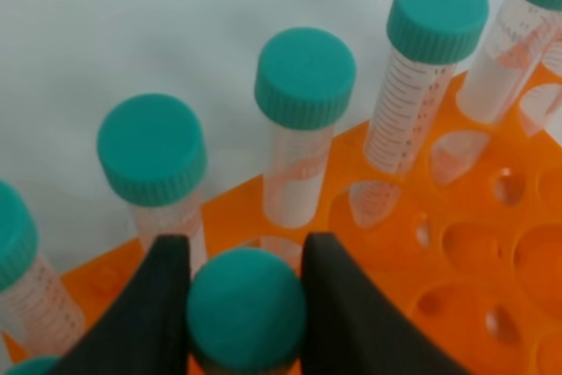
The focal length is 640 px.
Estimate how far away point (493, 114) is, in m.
0.194
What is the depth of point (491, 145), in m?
0.202
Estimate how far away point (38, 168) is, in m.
0.255
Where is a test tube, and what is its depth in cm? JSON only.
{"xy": [246, 311], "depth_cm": 10.2}
